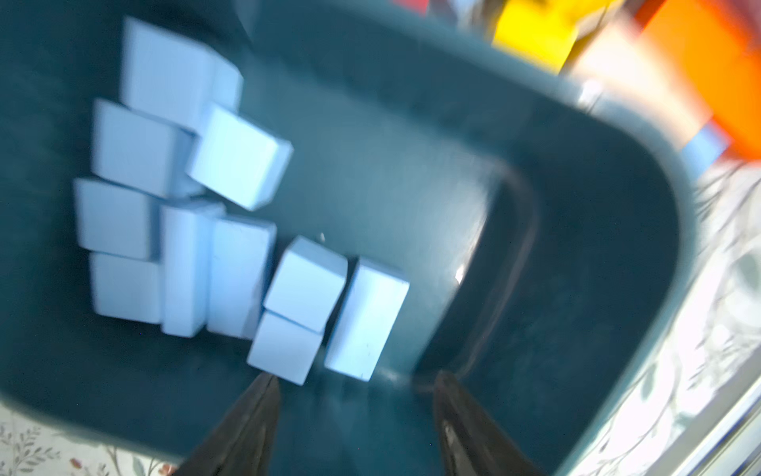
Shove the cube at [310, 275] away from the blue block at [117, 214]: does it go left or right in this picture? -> right
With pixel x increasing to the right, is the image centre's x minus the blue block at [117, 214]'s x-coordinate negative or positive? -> positive
